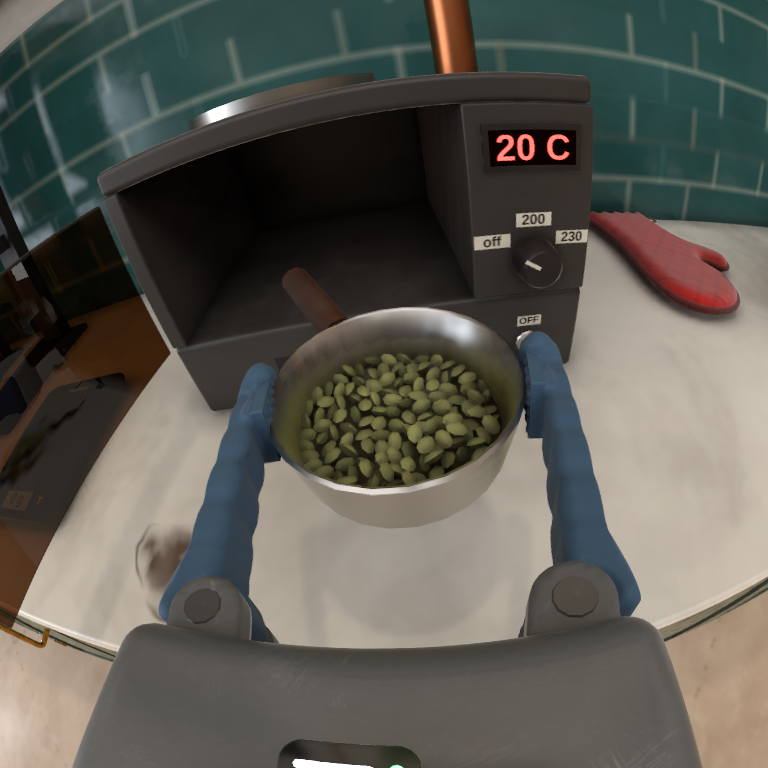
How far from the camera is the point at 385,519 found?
0.140 meters

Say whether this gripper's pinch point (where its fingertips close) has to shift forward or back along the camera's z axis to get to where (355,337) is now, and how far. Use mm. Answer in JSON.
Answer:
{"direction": "forward", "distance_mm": 27}

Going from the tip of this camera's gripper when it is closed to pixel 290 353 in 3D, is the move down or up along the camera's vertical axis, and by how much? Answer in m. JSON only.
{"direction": "up", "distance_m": 0.022}

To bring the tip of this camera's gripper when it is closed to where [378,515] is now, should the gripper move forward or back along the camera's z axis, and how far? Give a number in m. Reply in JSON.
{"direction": "back", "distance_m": 0.039}

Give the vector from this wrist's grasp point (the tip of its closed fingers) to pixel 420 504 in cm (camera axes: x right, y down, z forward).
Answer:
(0.6, 4.4, -4.7)

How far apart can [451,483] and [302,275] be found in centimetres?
15.7

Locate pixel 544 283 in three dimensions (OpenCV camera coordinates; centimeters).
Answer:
(11.0, -6.9, 24.6)

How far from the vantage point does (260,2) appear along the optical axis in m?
0.338

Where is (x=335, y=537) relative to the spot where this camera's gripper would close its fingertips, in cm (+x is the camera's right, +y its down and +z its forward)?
(-3.9, 10.3, 6.7)

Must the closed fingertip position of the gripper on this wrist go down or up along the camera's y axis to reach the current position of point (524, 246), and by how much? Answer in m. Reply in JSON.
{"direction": "up", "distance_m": 0.090}

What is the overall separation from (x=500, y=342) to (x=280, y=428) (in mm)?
103

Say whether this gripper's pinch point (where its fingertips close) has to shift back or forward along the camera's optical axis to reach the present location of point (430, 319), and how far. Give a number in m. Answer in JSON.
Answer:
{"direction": "forward", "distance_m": 0.020}

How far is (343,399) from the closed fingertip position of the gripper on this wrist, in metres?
0.032

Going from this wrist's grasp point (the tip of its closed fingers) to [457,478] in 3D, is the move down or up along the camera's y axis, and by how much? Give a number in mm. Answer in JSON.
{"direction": "down", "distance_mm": 33}

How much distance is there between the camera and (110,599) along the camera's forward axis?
215 millimetres

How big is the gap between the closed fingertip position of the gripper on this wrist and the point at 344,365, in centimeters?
4.1

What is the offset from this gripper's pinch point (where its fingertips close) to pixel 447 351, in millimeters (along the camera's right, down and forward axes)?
(26, -15, 25)

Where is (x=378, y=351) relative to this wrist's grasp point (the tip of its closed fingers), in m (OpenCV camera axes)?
(-0.010, -0.015, 0.034)

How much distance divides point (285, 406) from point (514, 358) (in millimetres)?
103

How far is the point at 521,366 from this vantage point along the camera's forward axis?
0.505 ft
